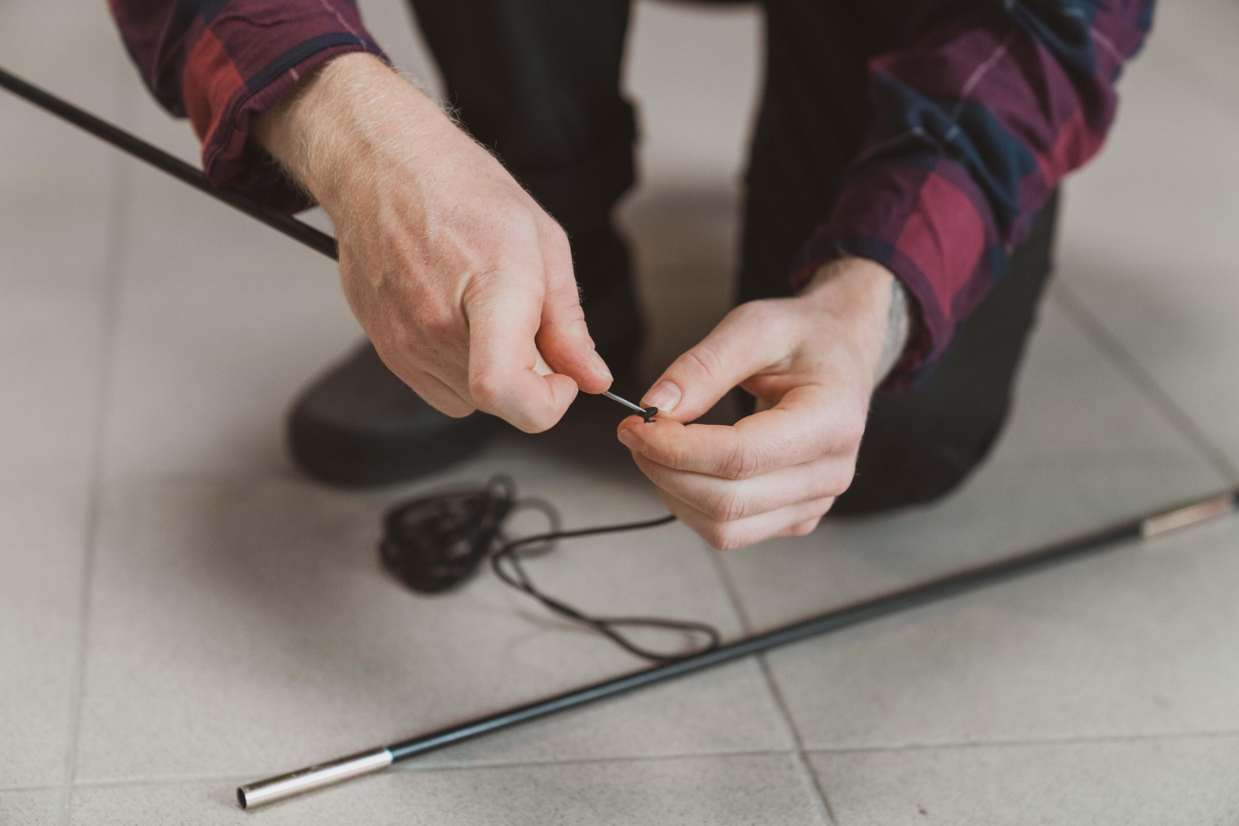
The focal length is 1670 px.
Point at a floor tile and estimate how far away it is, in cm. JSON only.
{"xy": [366, 642], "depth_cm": 75.8}
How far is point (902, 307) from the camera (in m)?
0.700
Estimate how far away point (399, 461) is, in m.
0.855
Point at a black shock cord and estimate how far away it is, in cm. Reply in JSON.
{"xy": [478, 535], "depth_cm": 81.3}
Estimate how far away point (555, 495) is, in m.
0.866
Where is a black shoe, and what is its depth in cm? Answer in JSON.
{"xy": [413, 430], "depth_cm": 85.0}
